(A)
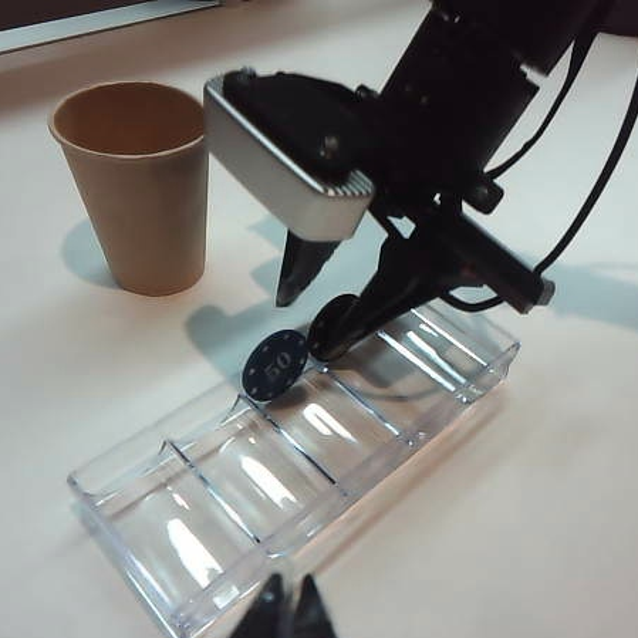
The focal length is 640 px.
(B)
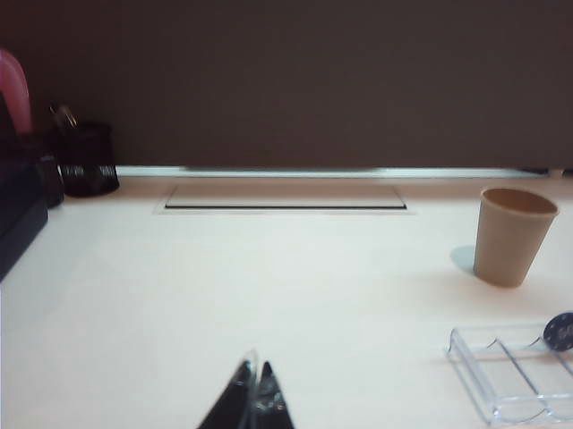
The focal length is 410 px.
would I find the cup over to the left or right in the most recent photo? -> Right.
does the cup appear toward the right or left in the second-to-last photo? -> Left.
